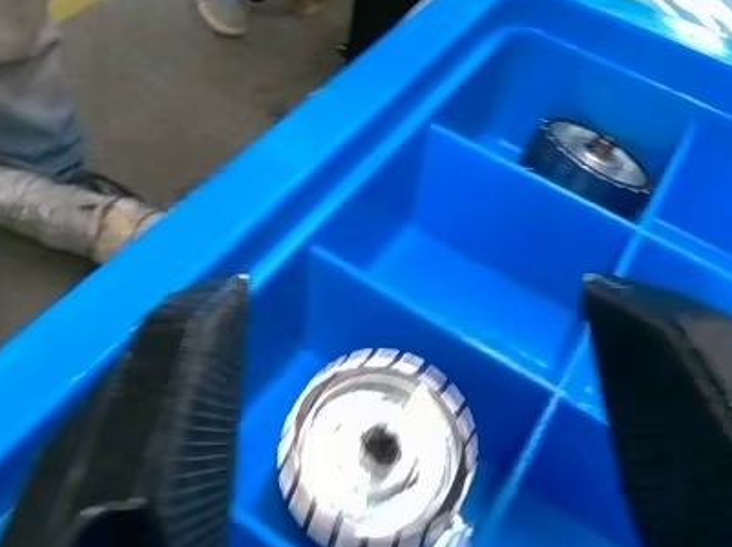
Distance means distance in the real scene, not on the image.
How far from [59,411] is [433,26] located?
12.3cm

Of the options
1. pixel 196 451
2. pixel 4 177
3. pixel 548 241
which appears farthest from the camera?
pixel 4 177

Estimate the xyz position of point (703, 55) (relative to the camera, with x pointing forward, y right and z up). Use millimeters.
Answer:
(177, 83, 54)

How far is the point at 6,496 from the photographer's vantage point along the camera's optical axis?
3.95 inches

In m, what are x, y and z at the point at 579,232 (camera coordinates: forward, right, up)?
(0.166, 0.049, 0.009)

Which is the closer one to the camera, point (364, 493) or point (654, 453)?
point (654, 453)

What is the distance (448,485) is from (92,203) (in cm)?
97.7

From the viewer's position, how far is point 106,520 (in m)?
0.06

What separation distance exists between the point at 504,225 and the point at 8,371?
0.376 feet

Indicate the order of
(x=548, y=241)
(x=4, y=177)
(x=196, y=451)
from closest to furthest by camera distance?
(x=196, y=451), (x=548, y=241), (x=4, y=177)

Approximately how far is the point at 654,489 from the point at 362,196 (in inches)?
3.52

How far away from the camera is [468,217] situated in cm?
17.9

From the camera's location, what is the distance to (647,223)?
0.17 meters

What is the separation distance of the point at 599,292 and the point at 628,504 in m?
0.03

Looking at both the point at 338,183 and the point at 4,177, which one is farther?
the point at 4,177

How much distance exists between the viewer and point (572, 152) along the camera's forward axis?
0.19 metres

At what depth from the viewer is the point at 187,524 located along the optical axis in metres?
0.07

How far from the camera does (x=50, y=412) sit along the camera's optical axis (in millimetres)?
102

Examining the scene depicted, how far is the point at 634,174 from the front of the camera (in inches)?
7.41

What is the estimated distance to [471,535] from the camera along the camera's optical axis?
14.6 centimetres

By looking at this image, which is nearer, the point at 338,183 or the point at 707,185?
the point at 338,183

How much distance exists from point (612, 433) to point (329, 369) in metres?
0.06

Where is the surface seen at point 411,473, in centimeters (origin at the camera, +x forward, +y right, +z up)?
(13.4, 0.8, -3.7)
